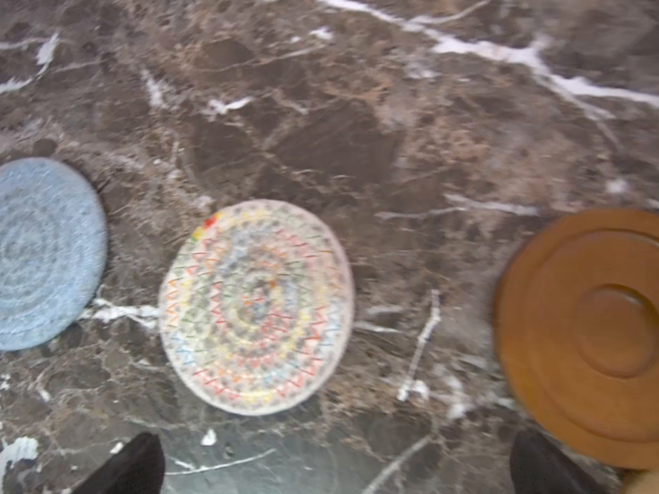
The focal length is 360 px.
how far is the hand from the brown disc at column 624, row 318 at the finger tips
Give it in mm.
The brown disc at column 624, row 318 is located 158 millimetres from the end effector's fingertips.
